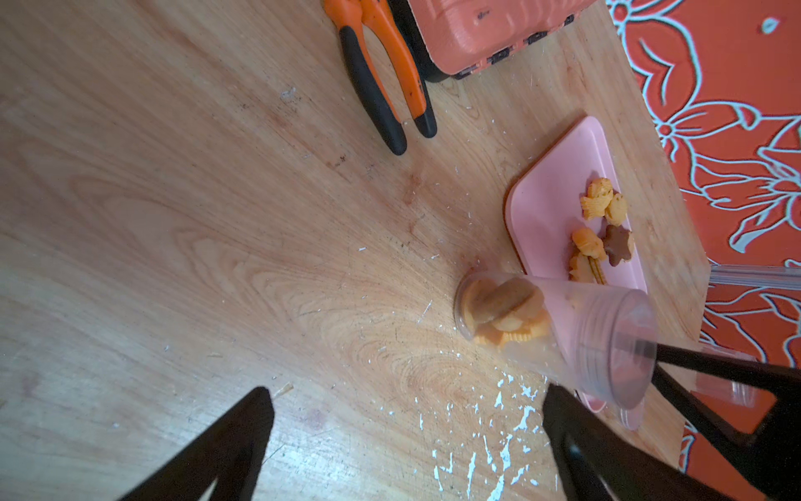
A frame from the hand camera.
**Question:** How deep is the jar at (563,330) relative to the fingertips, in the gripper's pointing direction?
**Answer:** 2.8 in.

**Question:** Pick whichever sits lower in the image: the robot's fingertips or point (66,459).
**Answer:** Point (66,459).

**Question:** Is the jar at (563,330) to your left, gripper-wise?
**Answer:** Nope.

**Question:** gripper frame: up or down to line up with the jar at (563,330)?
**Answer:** Down.

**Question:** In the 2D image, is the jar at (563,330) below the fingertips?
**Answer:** Nope.

